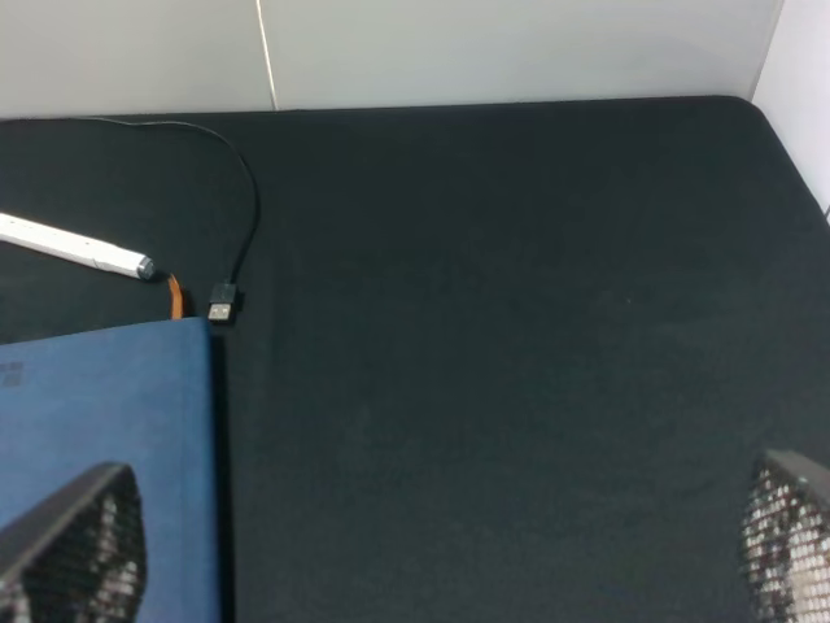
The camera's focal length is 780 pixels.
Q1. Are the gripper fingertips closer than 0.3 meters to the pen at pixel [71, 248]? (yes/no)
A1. No

